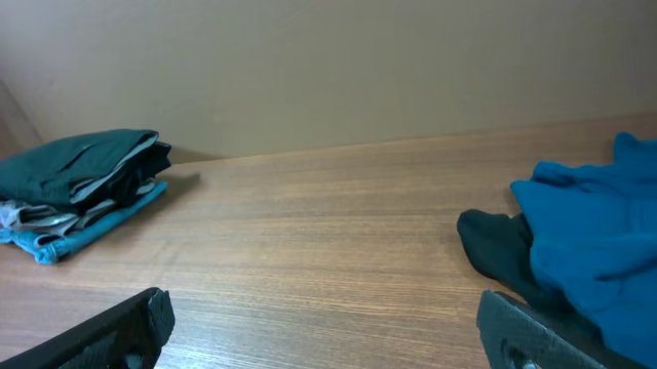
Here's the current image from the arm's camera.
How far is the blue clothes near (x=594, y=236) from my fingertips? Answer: The gap is 320 millimeters.
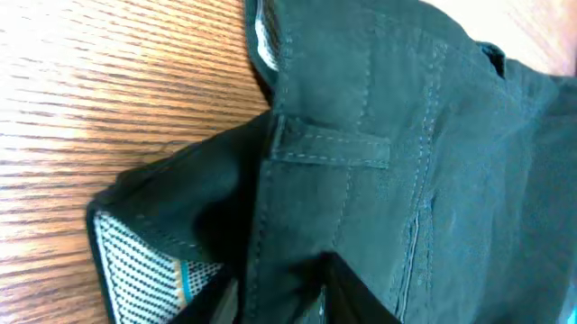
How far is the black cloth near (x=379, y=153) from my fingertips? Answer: The gap is 64 millimeters.
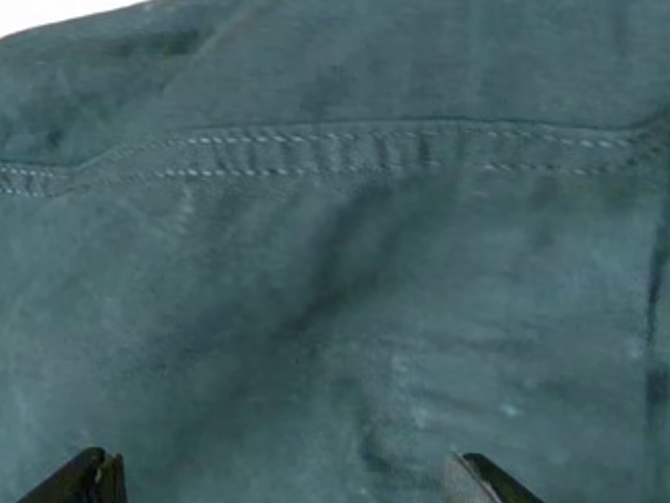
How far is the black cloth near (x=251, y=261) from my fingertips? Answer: The gap is 84 millimeters.
